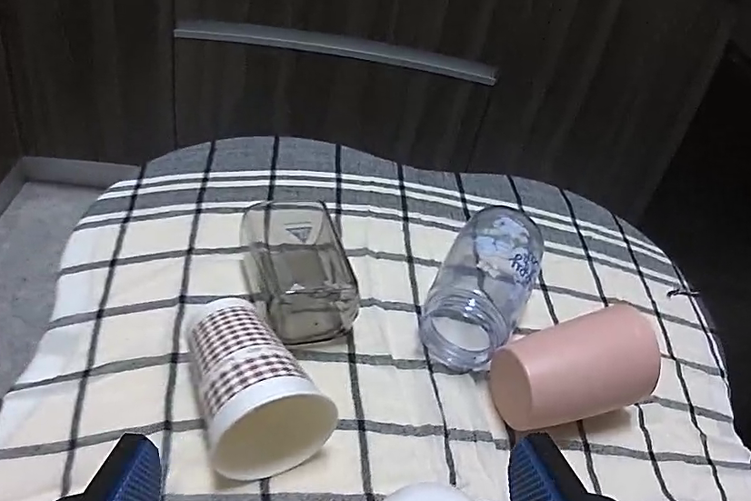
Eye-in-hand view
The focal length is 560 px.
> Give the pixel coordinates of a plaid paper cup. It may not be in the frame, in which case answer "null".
(255, 388)
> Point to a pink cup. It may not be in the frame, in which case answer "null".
(578, 367)
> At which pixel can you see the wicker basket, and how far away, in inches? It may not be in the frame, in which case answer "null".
null
